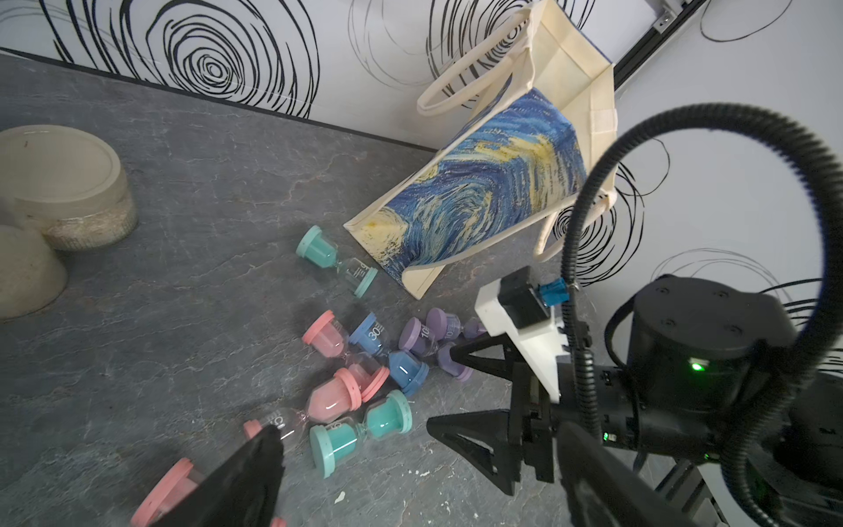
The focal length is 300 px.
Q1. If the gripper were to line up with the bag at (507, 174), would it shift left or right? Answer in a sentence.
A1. For the bag, it's right.

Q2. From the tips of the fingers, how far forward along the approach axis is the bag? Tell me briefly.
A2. Approx. 282 mm.

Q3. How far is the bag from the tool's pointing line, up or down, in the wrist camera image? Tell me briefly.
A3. Should be 24 mm up.

